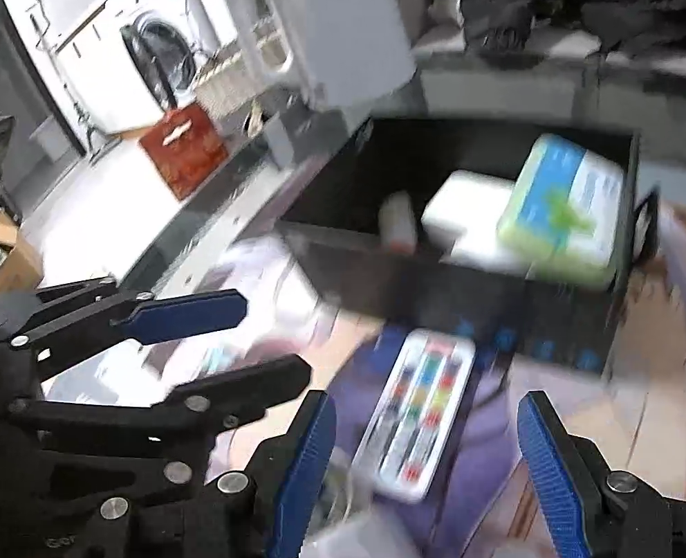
the depth at the remote at 418,415? (in mm)
196mm

Compute the depth of the surface at 501,237 in camera coordinates. (in mm)
159mm

i need the depth for the surface at 646,371
(in mm)
167mm

what is distance of the surface at 151,64 to the camera
(in mm)
1258mm

In this image, which is closer: the surface at 423,382 or the surface at 382,204?
the surface at 423,382

What's the camera depth reading for the surface at 638,354? (in mm)
174mm

What's the distance from my viewpoint to the surface at 358,228? (in mm)
272mm

